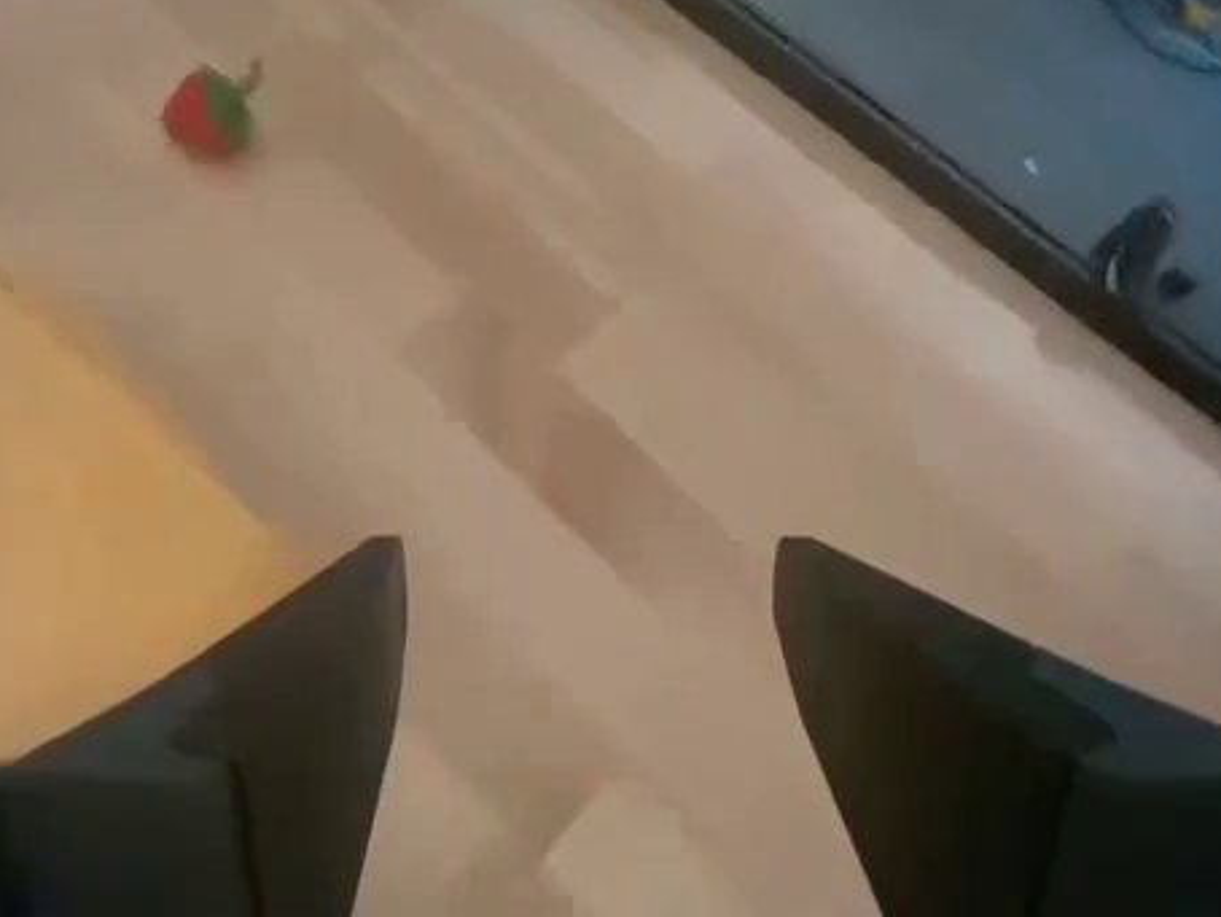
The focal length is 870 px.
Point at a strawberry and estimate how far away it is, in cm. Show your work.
Position in the image: (208, 111)
Edge pixels: (211, 68), (211, 160)
Apparent size = 160 - 68 = 92 px
Physical size: about 4.3 cm
Depth = focal length * physical size / apparent size = 870 * 4.3 / 92 = 40.7 cm
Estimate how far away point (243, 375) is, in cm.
34.3
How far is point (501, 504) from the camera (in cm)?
34.2
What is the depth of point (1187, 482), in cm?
43.2
